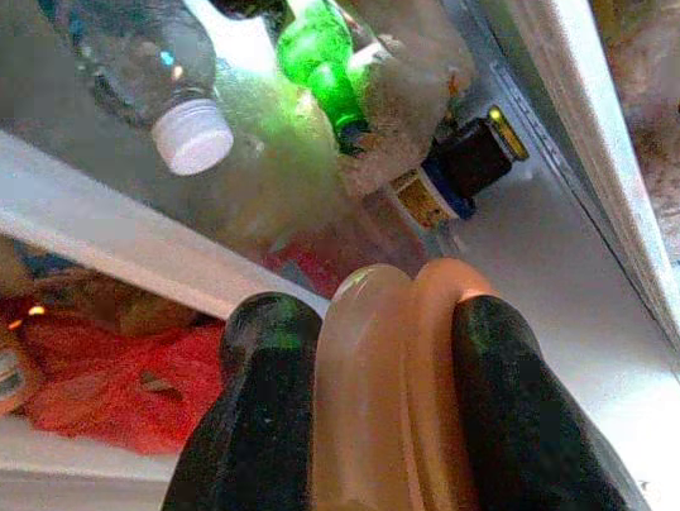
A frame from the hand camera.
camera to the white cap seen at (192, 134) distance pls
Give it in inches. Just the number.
8
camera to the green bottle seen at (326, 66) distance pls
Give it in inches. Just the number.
17
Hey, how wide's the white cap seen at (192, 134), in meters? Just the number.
0.03
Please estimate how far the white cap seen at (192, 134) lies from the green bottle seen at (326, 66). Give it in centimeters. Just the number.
26
